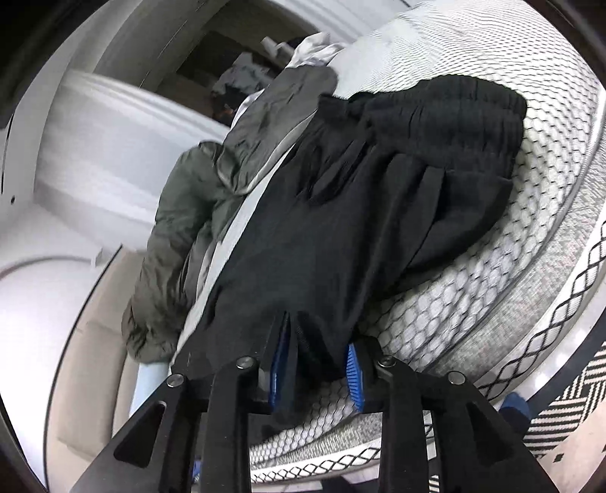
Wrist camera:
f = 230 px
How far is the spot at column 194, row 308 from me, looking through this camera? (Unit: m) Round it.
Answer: 0.78 meters
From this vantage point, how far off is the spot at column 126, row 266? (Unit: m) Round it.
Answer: 1.65 meters
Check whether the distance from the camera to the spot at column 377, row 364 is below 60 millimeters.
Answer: no
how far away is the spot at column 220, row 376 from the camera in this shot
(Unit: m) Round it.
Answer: 0.07 meters
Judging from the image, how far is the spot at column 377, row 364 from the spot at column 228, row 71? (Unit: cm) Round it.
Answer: 384 centimeters
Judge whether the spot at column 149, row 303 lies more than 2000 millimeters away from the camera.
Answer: no
